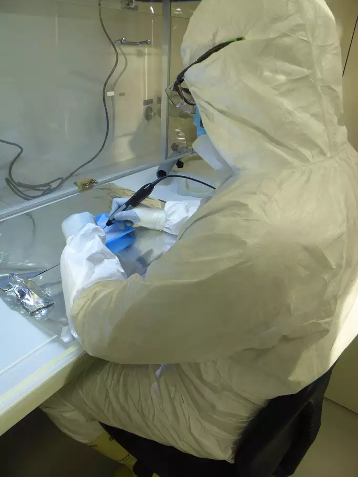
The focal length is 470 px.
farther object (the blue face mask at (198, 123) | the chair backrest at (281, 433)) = blue face mask
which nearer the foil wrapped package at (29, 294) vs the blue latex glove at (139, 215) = foil wrapped package
